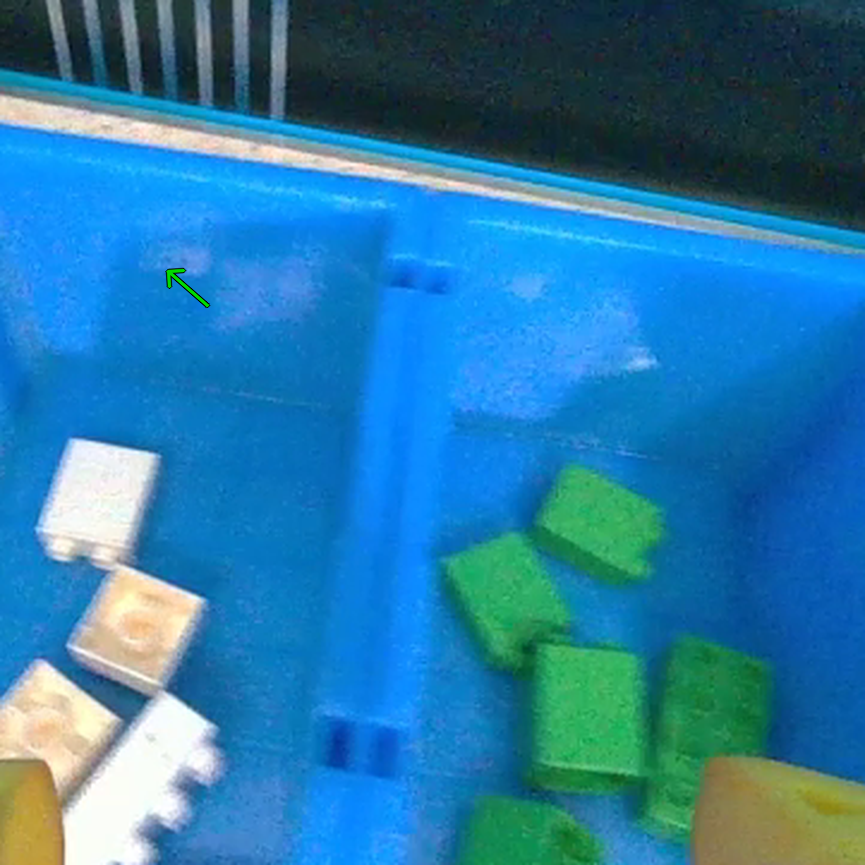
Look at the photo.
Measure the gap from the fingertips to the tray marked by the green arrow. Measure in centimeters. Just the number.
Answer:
26.2
